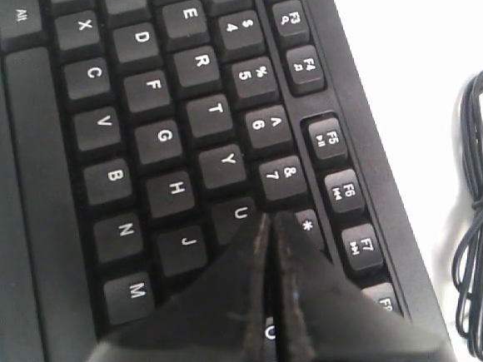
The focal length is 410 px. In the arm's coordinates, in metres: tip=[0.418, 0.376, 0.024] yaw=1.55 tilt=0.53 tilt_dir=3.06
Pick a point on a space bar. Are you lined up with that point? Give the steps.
Space bar: at (67, 327)
Going straight down, the gripper lands at: (267, 259)
Gap right in the image: about -0.062 m
Gap up in the image: about -0.020 m
Image right, in the arm's axes = (cos(yaw), sin(yaw)) = (cos(1.55), sin(1.55)) = (0.021, 1.000)
Image up, in the arm's axes = (-sin(yaw), cos(yaw)) = (-1.000, 0.021)
Move = gap right * image right + gap up * image up = -0.062 * (0.021, 1.000) + (-0.020) * (-1.000, 0.021) = (0.019, -0.062) m
New position = tip + move = (0.418, 0.376) + (0.019, -0.062) = (0.437, 0.314) m
Length of the move = sqrt(0.019^2 + (-0.062)^2) = 0.065 m
Lined up (within 0.02 m)? 0.065 >= 0.02, so no
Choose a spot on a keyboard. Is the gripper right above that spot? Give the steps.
Keyboard: at (180, 100)
Going straight down, the gripper lands at: (267, 259)
Gap right in the image: about -0.032 m
Gap up in the image: about 0.054 m
Image right, in the arm's axes = (cos(yaw), sin(yaw)) = (cos(1.55), sin(1.55)) = (0.021, 1.000)
Image up, in the arm's axes = (-sin(yaw), cos(yaw)) = (-1.000, 0.021)
Move = gap right * image right + gap up * image up = -0.032 * (0.021, 1.000) + 0.054 * (-1.000, 0.021) = (-0.055, -0.031) m
New position = tip + move = (0.418, 0.376) + (-0.055, -0.031) = (0.363, 0.345) m
Length of the move = sqrt((-0.055)^2 + (-0.031)^2) = 0.063 m
Lined up (within 0.02 m)? 0.063 >= 0.02, so no
